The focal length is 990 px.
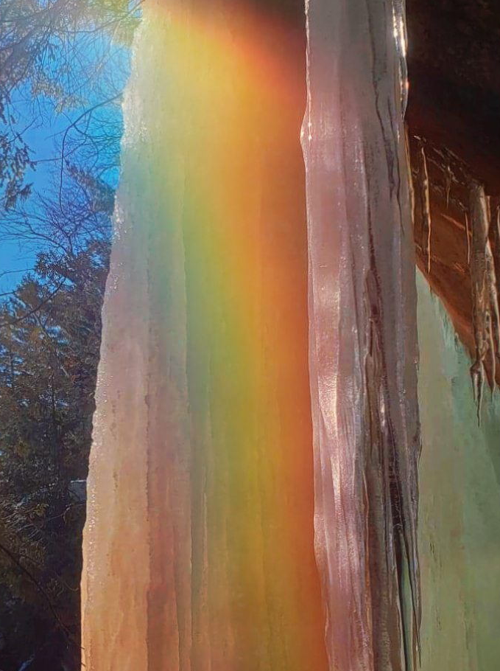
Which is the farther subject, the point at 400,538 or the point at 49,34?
the point at 49,34

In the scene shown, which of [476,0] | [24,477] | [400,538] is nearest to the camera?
[400,538]

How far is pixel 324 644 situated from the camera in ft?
7.76

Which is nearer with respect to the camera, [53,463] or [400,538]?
[400,538]

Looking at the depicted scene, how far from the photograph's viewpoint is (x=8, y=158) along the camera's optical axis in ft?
24.0

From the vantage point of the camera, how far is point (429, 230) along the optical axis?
12.8ft

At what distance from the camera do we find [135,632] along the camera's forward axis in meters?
2.61

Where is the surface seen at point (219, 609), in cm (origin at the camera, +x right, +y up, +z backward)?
(-7, -67, -242)

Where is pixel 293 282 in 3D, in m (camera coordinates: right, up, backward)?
(0.11, 0.13, -2.57)

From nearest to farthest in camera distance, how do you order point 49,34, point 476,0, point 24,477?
point 476,0 → point 49,34 → point 24,477

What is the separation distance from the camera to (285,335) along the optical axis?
2550mm

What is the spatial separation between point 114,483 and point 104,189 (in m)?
11.5

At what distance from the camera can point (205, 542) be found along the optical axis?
8.11 feet

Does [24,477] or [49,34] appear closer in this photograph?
[49,34]

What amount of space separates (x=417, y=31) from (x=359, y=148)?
633 millimetres

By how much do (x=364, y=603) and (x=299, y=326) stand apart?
0.72 m

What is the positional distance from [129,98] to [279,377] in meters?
1.16

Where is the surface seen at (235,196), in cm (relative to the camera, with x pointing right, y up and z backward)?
(-4, 37, -271)

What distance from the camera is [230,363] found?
2567mm

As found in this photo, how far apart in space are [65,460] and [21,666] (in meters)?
2.40

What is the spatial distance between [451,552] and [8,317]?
6128 millimetres

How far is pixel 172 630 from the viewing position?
2.47m

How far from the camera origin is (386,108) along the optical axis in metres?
2.36
